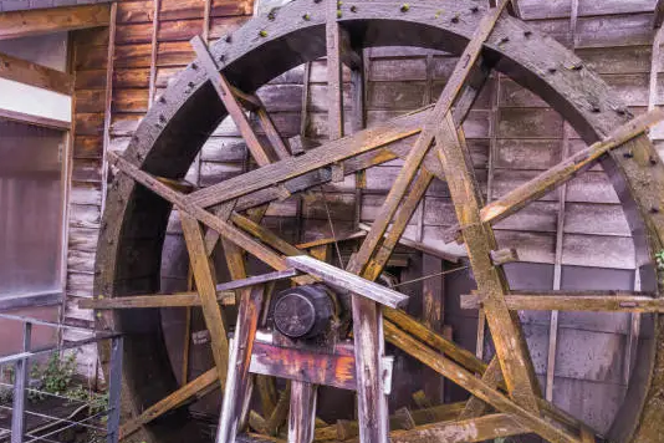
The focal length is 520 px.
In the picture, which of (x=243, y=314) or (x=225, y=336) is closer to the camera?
(x=243, y=314)

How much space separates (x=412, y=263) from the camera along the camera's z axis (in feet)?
15.0

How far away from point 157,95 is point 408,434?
412 cm

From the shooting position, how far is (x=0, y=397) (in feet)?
17.2

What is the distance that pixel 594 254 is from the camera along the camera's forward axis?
13.7 feet

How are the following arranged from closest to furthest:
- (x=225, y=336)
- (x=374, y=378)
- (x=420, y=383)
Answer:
(x=374, y=378) → (x=225, y=336) → (x=420, y=383)

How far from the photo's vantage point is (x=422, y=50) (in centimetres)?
461

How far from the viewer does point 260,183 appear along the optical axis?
3.73 metres

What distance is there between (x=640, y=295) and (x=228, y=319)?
353 centimetres

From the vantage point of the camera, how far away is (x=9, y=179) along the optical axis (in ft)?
17.7

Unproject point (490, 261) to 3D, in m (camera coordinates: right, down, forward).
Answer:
(0.95, 0.24, 3.14)

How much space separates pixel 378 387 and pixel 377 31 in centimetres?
251

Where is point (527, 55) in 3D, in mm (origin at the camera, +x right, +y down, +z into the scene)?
(1216, -1032, 3281)

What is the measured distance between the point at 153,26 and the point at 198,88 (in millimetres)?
1849

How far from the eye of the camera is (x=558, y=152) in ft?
14.1

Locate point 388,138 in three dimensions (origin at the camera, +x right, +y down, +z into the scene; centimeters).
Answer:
(37, -54, 339)

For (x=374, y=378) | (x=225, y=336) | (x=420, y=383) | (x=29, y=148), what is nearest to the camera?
(x=374, y=378)

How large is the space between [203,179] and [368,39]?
7.30 ft

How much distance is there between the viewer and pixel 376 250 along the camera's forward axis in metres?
3.38

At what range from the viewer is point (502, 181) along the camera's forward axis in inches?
173

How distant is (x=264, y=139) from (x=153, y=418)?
263 cm

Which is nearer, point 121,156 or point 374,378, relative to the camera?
point 374,378

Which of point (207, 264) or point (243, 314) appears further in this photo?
point (207, 264)
